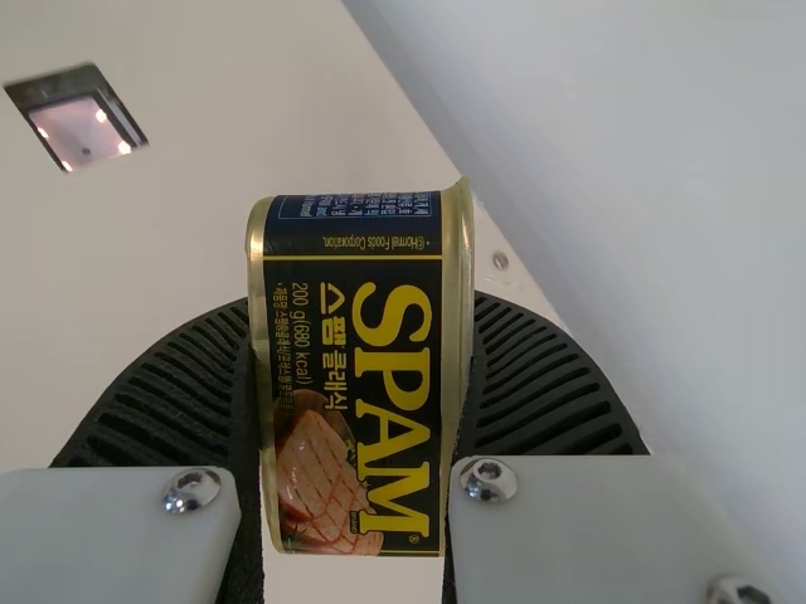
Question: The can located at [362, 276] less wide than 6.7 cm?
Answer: Yes

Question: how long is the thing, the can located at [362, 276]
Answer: Around 7.7 cm

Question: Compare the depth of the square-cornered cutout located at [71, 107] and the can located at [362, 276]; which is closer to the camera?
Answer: The can

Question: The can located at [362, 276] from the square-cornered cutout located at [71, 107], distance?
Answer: Around 29.9 cm

